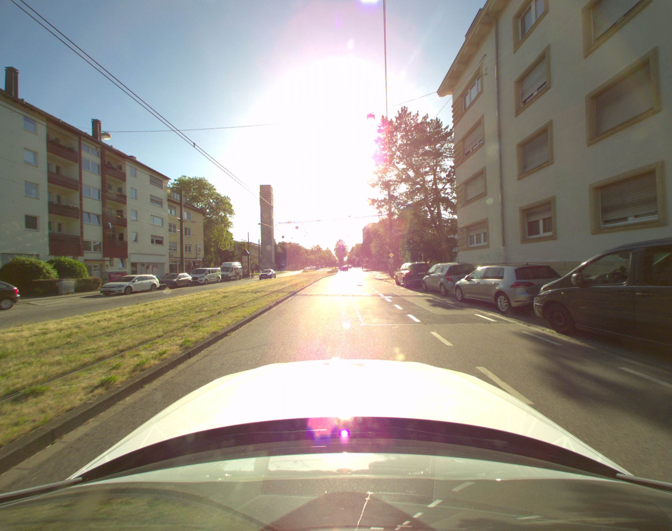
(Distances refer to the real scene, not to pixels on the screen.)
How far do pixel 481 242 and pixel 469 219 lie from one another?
6.01 feet

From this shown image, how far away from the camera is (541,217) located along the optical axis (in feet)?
37.1

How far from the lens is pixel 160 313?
7829mm

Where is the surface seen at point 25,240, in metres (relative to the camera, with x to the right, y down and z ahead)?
(-26.00, -1.91, 20.70)

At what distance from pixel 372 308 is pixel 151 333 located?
6.14 metres

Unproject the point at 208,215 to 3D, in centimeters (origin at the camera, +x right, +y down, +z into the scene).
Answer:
(-2865, -1038, 5436)

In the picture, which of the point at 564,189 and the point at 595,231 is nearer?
the point at 595,231

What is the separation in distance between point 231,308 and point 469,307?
8.18 metres

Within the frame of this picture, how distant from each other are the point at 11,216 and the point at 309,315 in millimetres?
28416

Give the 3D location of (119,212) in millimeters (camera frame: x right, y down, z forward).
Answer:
(-26995, -6173, 30716)

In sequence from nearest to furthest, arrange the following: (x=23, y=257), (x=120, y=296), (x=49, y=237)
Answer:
(x=120, y=296) → (x=23, y=257) → (x=49, y=237)

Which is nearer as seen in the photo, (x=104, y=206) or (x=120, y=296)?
(x=120, y=296)

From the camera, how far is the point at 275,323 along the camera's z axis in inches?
263

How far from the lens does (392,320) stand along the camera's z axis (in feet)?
22.6

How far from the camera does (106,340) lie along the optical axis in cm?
481

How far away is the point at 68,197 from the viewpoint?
2517cm

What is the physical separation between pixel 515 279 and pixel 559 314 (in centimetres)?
195

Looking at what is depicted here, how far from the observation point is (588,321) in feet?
15.8

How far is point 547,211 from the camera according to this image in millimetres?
11018

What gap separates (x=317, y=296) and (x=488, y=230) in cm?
1097

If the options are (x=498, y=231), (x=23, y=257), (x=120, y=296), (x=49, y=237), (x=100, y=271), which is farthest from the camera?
(x=100, y=271)

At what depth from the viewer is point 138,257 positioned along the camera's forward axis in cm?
3214

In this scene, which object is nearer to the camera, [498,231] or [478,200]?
[498,231]
